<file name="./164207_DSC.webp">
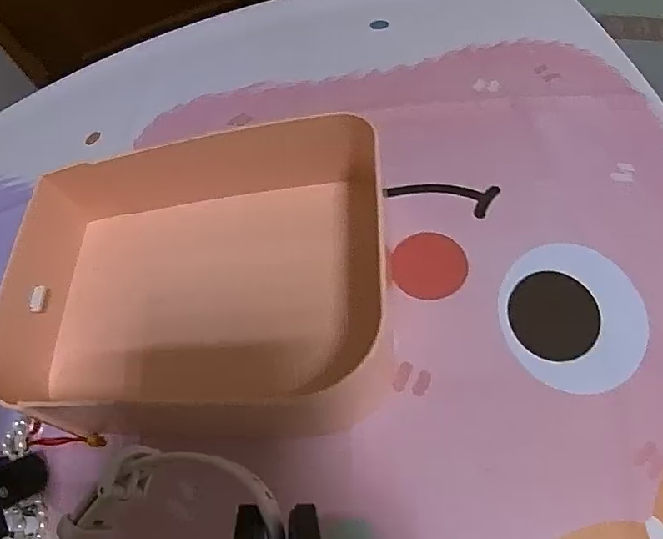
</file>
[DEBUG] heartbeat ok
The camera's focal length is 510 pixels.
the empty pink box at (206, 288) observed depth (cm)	23.6
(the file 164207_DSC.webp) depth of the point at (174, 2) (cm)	131.0
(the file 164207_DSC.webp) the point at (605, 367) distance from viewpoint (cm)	18.3
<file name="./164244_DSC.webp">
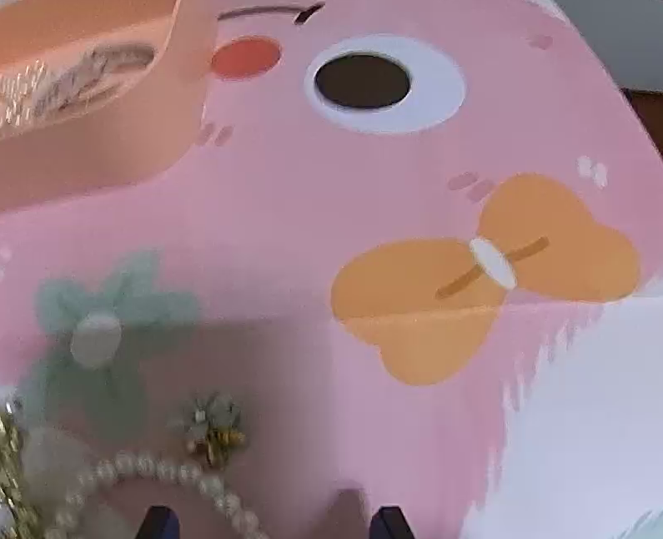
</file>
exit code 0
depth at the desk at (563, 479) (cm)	13.2
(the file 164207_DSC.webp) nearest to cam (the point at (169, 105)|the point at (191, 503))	point at (191, 503)
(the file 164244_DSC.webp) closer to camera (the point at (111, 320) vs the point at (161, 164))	point at (111, 320)
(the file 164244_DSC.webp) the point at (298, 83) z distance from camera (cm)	21.7
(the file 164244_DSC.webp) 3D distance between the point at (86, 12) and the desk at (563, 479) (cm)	31.2
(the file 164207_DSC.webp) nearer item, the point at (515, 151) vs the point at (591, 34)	point at (515, 151)
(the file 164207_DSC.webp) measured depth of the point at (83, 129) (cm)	33.9
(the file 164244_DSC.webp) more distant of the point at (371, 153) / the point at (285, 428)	point at (371, 153)
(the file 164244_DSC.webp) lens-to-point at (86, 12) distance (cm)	24.1
